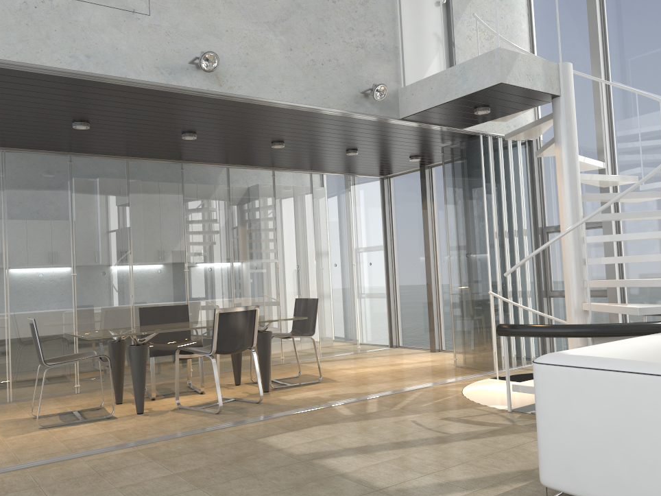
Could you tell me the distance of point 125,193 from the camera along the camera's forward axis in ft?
23.7

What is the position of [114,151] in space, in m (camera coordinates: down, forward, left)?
(-1.09, 6.86, 2.44)

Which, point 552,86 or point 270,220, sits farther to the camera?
point 270,220

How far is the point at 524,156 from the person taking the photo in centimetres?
741

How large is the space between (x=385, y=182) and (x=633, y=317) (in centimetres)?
427

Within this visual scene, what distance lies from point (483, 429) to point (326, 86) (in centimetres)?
326

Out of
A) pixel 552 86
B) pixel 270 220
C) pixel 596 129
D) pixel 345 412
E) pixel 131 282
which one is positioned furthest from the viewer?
pixel 270 220

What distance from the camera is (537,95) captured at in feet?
18.2

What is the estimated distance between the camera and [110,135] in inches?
242

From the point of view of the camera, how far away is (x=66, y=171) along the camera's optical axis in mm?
6807

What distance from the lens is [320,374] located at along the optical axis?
670 centimetres

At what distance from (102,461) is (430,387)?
10.6ft

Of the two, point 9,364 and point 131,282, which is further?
point 131,282

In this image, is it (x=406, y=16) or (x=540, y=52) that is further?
(x=540, y=52)

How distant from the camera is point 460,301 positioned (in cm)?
722

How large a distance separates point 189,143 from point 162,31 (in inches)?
81.5

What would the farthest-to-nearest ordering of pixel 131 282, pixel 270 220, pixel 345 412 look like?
pixel 270 220
pixel 131 282
pixel 345 412

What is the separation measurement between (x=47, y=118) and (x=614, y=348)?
4.90 meters

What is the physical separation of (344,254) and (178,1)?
4919 mm

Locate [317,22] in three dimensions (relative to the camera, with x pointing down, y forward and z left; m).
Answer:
(-2.07, 5.59, 0.12)

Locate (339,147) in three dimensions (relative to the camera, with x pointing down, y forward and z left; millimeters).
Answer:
(-1202, 7311, -110)

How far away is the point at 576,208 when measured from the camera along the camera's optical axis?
5.54m

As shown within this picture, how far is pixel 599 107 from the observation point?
264 inches
